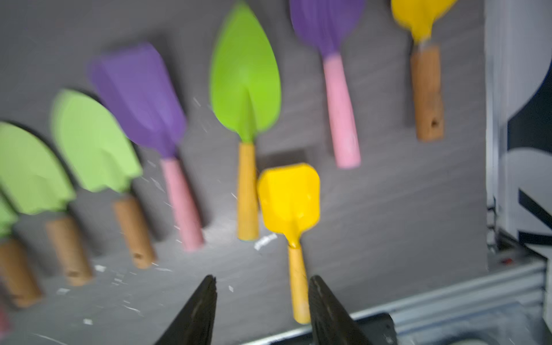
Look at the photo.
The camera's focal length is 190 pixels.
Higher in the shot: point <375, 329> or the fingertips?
In the shot, the fingertips appear higher than point <375, 329>.

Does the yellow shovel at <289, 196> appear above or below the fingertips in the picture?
In the picture, the yellow shovel at <289, 196> is above the fingertips.

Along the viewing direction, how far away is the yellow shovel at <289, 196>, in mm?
204mm or so.

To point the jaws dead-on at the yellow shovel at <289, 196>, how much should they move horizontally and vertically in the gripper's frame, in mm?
Move the gripper 23mm right and 24mm down.

